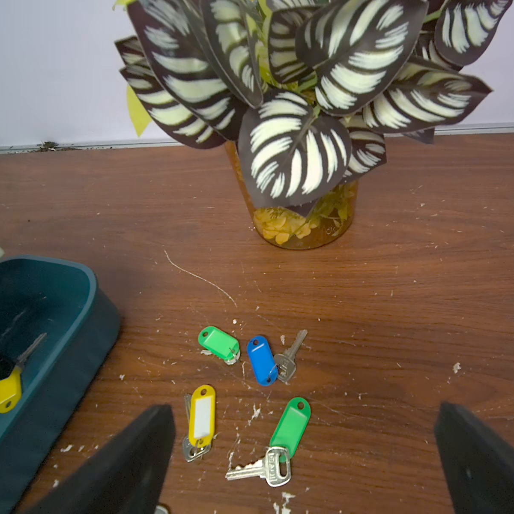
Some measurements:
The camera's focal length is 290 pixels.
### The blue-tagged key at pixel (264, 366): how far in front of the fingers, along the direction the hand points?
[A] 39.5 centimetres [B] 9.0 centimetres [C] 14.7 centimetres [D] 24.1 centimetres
[C]

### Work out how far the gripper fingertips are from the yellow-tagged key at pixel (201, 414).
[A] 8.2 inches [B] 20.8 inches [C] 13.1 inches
[A]

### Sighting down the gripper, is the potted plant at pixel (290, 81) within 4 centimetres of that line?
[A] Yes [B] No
[B]

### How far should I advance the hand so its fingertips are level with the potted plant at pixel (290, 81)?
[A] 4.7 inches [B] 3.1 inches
[A]

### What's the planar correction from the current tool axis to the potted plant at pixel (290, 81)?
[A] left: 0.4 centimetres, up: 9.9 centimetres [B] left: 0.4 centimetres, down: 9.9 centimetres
[A]

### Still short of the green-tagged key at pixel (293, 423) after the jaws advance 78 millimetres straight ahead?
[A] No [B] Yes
[B]

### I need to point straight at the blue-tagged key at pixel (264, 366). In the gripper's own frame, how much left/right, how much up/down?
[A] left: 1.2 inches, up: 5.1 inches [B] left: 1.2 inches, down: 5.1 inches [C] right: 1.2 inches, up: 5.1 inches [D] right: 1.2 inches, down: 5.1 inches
[B]

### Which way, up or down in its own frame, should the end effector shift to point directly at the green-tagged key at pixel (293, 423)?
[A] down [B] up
[A]

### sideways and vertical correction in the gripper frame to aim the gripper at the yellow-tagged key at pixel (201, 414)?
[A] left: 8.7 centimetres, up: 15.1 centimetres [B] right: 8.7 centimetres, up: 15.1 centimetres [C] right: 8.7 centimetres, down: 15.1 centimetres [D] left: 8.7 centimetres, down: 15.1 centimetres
[D]

